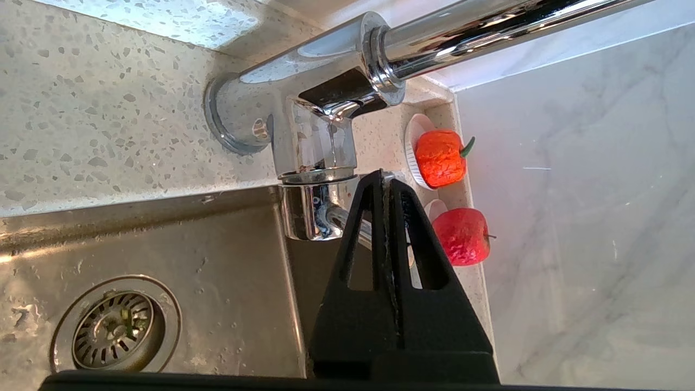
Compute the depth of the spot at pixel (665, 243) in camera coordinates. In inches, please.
About 16.0 inches.

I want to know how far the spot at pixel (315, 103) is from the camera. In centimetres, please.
About 19.0 centimetres.

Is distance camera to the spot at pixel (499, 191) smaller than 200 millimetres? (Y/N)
N.

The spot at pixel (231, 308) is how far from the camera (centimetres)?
About 45.4 centimetres.

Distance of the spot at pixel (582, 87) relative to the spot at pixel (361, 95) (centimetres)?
About 38.6 centimetres.

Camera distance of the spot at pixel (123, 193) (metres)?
About 0.174 metres.

